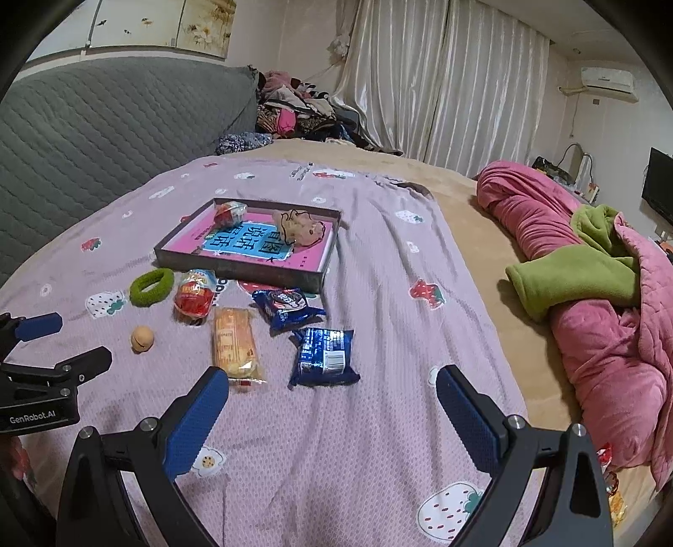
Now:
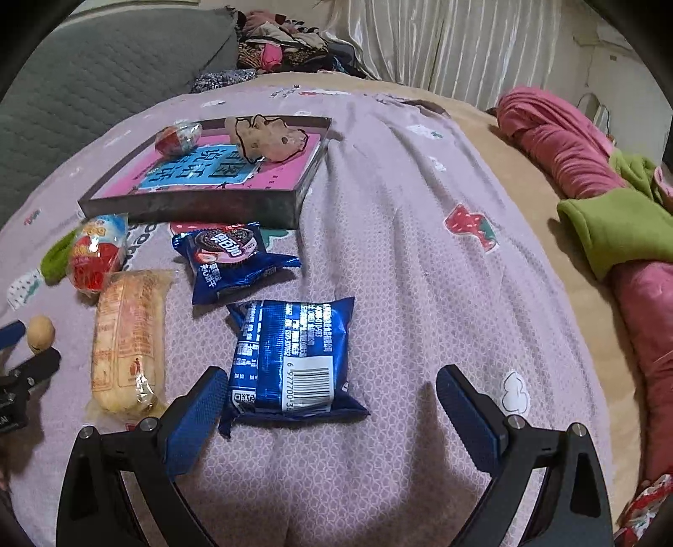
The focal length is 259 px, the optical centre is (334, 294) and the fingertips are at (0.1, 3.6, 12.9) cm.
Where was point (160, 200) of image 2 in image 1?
[227, 264]
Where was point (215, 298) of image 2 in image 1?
[282, 327]
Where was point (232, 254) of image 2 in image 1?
[293, 306]
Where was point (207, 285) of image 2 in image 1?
[280, 320]
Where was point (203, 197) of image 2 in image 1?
[259, 267]
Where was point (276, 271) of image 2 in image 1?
[313, 316]
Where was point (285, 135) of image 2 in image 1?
[311, 228]
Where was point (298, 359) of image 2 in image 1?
[329, 351]
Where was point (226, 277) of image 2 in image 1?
[289, 317]
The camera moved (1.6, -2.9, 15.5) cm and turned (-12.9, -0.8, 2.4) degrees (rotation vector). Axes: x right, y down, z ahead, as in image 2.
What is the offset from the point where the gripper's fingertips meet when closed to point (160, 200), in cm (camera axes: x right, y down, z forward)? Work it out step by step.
In image 1: (227, 264)
Lens distortion: too large to triangulate
Depth: about 19.4 cm
Right of the camera: about -16.6 cm
Down from the camera: about -8.9 cm
Offset = (right, down, depth) - fingertips = (-16.6, -8.9, 19.4) - (0.1, 3.6, 12.9) = (-16.7, -12.5, 6.5) cm
Between the fingers? no
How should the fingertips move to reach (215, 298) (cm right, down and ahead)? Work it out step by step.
In image 1: (282, 327)
Lens distortion: too large to triangulate
Depth: about 14.2 cm
Right of the camera: about -7.0 cm
Down from the camera: about 0.2 cm
Offset = (right, down, depth) - fingertips = (-7.0, 0.2, 14.2) - (0.1, 3.6, 12.9) = (-7.1, -3.4, 1.3) cm
Between the fingers? no
